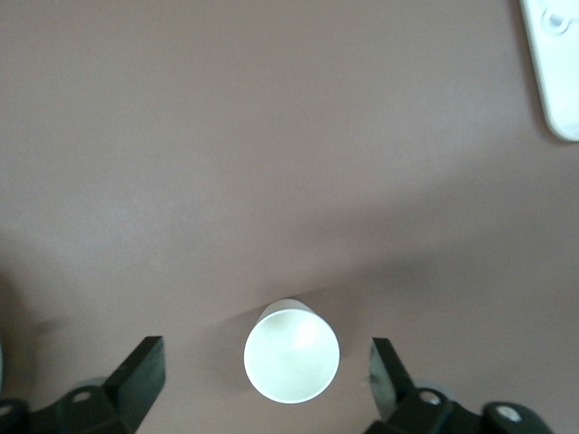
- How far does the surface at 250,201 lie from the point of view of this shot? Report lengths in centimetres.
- 36.7 cm
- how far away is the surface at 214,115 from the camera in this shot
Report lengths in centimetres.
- 36.5 cm
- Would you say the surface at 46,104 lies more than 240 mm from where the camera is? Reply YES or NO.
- YES
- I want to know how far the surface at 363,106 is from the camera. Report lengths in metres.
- 0.375 m
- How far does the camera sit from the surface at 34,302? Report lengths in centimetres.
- 35.2 cm
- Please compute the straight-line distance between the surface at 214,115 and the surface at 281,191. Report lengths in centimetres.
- 10.3 cm
